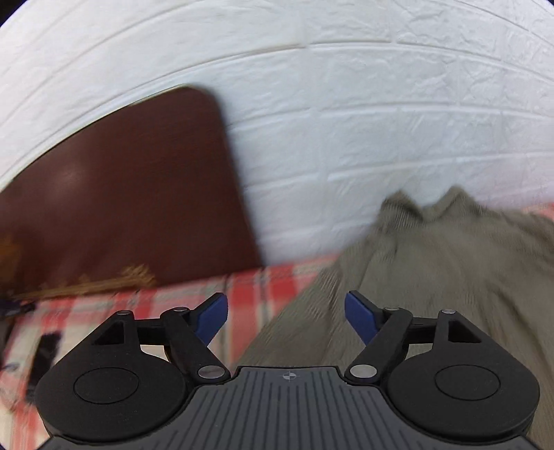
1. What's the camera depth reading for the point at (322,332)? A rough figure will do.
9 inches
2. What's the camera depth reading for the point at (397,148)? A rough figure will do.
10 inches
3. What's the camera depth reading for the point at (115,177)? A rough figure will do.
9 inches
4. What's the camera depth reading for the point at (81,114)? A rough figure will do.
8 inches
